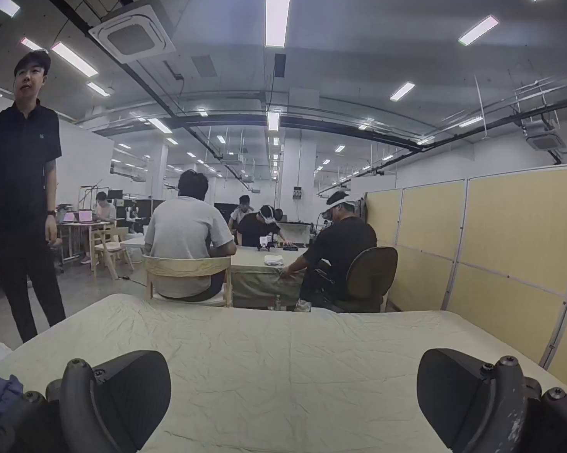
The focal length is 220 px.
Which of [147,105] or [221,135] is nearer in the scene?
[147,105]

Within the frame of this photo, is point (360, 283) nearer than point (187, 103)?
Yes

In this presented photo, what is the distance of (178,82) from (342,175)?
6719mm

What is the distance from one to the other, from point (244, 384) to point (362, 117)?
8229 millimetres

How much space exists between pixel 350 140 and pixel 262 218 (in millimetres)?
6125

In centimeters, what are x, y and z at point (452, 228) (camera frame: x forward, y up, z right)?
(143.1, 1.4, 136.6)

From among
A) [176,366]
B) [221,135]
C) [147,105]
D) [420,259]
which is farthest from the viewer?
[221,135]

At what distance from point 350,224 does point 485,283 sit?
106.8cm

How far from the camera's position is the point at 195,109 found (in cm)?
615.7

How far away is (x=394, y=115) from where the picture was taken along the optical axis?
6.847m

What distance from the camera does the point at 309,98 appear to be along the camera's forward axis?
637.2 centimetres

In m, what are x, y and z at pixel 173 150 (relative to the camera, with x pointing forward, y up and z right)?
(7.670, 3.030, -4.330)

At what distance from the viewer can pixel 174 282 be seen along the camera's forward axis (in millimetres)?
1046

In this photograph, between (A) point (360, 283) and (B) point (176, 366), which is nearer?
(B) point (176, 366)

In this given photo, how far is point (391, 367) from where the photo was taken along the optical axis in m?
0.568

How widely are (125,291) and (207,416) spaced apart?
97.29 inches

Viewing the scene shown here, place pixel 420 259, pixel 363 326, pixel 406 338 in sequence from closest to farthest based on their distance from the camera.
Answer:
pixel 406 338
pixel 363 326
pixel 420 259

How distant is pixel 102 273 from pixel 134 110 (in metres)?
5.920

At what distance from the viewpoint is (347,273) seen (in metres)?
1.401

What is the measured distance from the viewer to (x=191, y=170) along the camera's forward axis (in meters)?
1.376

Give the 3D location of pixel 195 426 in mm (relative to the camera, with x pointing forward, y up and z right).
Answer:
(326, -442, -210)

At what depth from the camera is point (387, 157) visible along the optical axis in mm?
8082

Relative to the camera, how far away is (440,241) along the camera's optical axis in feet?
5.142
